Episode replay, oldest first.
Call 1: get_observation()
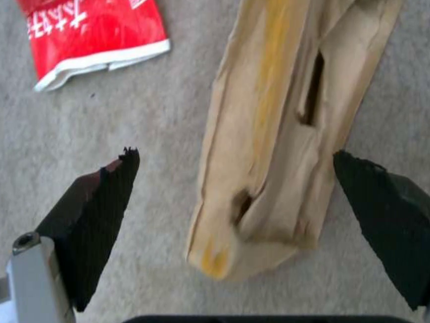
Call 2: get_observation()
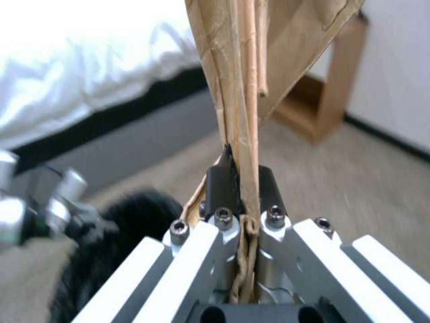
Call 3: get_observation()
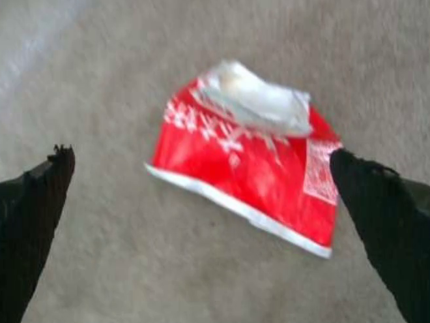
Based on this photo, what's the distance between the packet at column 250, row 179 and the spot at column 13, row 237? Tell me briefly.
I get 21.6cm.

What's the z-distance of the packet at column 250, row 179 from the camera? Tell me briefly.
I'd estimate 27.8cm.

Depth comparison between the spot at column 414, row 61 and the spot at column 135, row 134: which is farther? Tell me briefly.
The spot at column 135, row 134.

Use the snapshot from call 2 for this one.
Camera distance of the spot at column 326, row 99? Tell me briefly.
I'd estimate 106.6cm.

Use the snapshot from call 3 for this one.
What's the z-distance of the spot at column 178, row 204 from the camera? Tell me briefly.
It's 30.8cm away.

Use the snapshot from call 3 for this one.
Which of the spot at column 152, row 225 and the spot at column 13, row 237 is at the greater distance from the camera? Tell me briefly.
Farther: the spot at column 152, row 225

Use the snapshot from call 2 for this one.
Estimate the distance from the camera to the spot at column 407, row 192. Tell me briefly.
94.8cm, roughly.

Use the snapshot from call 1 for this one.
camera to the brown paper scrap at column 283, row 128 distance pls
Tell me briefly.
The depth is 12.9cm.

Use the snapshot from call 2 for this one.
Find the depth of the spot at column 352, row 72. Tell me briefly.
Approximately 114.9cm.

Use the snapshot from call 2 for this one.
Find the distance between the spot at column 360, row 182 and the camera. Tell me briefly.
Looks like 99.2cm.

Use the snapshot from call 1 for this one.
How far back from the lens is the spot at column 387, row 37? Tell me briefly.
15.2cm from the camera.

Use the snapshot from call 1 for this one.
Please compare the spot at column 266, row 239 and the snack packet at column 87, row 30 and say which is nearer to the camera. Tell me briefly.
The spot at column 266, row 239 is in front.

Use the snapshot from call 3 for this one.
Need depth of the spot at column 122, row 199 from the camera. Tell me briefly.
The spot at column 122, row 199 sits about 32.5cm away.

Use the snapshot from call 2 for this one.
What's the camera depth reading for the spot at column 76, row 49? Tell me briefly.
69.9cm or so.

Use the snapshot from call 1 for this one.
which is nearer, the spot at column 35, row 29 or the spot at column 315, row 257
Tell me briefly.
The spot at column 315, row 257 sits closer.

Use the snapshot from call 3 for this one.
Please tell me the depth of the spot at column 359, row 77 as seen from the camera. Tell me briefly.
29.0cm, roughly.

